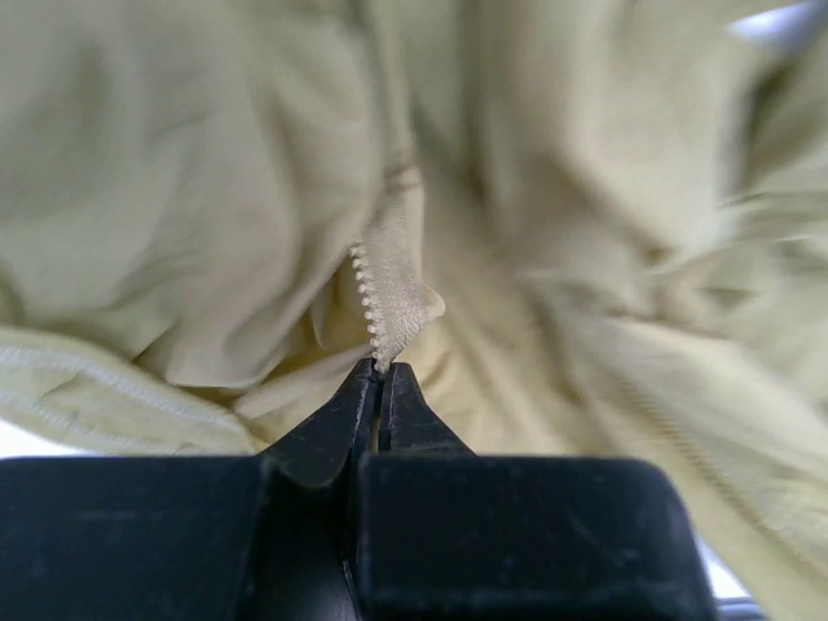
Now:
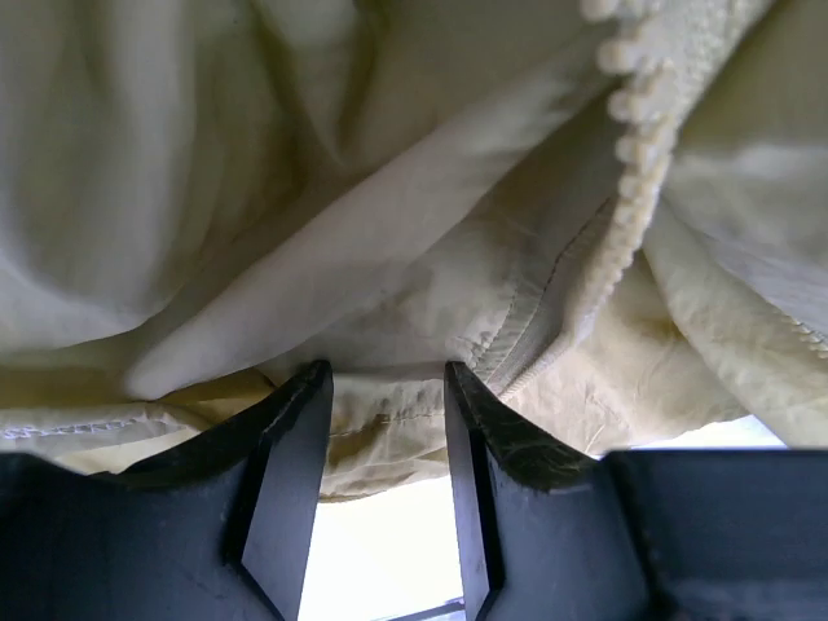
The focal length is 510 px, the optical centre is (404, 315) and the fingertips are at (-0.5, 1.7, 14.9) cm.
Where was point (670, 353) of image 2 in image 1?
[579, 414]
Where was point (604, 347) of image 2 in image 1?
[538, 402]
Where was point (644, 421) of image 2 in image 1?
[556, 446]
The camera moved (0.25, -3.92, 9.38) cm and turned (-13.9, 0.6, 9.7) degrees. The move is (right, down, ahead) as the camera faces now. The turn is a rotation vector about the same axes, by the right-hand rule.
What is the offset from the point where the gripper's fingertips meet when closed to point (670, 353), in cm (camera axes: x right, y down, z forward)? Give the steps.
Same point in image 1: (579, 414)
Lens distortion: small
Corrected for the turn = (579, 414) rotated by (13.9, -0.6, -9.7) degrees = (575, 260)
Parallax in x = 575 - 670 = -95 px
Pixels from centre = 575 - 404 = 171 px
Depth = (focal length × move right - pixels from centre × move ahead) / parallax = (510 × 0.25 - 171 × 9.38) / (-95) = (127.5 - 1603.98) / (-95) = -1476.48 / (-95) = 15.5 cm
Right of the camera = (x - centre x) × depth / focal length = (670 - 404) × 15.5 / 510 = 8.1 cm
Down from the camera = (y - centre y) × depth / focal length = (353 - 315) × 15.5 / 510 = 1.2 cm
From the fingertips = (right, down, depth) - fingertips = (8.1, 1.2, 15.5) - (-0.5, 1.7, 14.9) = (8.6, -0.5, 0.6) cm
Would closing now pinch that exact spot? no
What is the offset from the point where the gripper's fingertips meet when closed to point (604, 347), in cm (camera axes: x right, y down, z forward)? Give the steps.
Same point in image 1: (538, 402)
Lens distortion: small
Corrected for the turn = (538, 402) rotated by (13.9, -0.6, -9.7) degrees = (534, 255)
Parallax in y = 255 - 347 = -92 px
Pixels from centre = 255 - 315 = -60 px
Depth = (focal length × move down - pixels from centre × move ahead) / parallax = (510 × (-3.92) - (-60) × 9.38) / (-92) = (-1999.2 - (-562.8)) / (-92) = -1436.4 / (-92) = 15.6 cm
Right of the camera = (x - centre x) × depth / focal length = (604 - 404) × 15.6 / 510 = 6.1 cm
Down from the camera = (y - centre y) × depth / focal length = (347 - 315) × 15.6 / 510 = 1.0 cm
From the fingertips = (right, down, depth) - fingertips = (6.1, 1.0, 15.6) - (-0.5, 1.7, 14.9) = (6.6, -0.7, 0.7) cm
Would closing now pinch that exact spot? no
